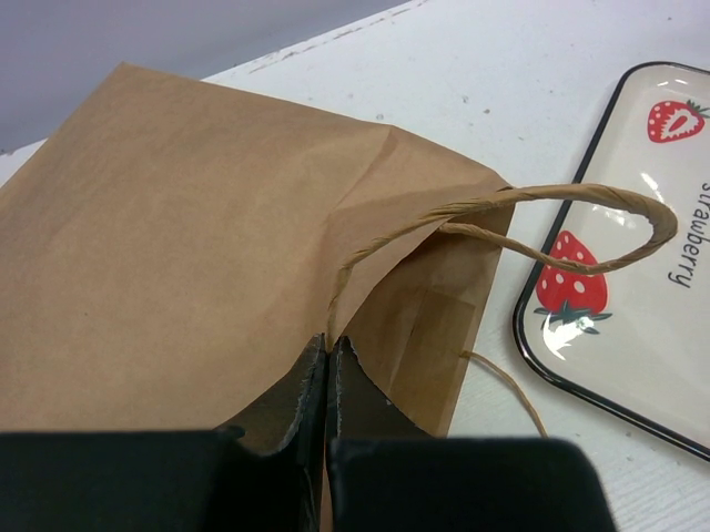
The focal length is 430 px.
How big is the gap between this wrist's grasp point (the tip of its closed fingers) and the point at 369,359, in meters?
0.172

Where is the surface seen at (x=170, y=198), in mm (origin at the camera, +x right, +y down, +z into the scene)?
(-126, -46, 282)

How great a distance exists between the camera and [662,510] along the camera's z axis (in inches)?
10.49

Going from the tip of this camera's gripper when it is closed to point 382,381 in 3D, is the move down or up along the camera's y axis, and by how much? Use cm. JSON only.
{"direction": "down", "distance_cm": 5.6}

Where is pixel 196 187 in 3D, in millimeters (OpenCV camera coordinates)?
(-109, -54, 284)

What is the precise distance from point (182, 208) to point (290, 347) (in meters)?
0.121

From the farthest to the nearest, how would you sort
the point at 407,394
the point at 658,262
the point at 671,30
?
1. the point at 671,30
2. the point at 658,262
3. the point at 407,394

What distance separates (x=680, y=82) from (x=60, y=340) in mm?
565

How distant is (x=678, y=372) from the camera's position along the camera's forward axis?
0.981 feet

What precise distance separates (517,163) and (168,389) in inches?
13.63

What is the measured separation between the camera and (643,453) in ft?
0.924

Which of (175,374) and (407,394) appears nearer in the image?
(175,374)

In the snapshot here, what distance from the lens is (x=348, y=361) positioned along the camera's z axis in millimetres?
115

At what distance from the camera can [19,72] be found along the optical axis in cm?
45.4

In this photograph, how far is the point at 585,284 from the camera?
1.104ft

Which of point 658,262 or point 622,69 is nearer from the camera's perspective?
point 658,262

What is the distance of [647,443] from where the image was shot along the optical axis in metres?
0.284

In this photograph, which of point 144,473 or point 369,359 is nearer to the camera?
point 144,473

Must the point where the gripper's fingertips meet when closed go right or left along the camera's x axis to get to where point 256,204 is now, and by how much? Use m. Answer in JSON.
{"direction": "left", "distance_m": 0.058}

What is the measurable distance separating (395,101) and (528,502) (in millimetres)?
474

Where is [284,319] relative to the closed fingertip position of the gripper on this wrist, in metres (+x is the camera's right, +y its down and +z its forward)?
(-0.034, 0.003, 0.089)

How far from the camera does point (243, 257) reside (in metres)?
0.258

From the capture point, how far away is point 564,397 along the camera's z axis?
0.993 ft

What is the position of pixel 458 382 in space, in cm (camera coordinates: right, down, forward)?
(7.0, 8.3, 31.4)

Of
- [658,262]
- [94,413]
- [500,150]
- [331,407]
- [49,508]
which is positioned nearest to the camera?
[49,508]

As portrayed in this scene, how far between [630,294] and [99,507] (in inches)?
14.73

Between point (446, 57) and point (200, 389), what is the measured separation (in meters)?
0.437
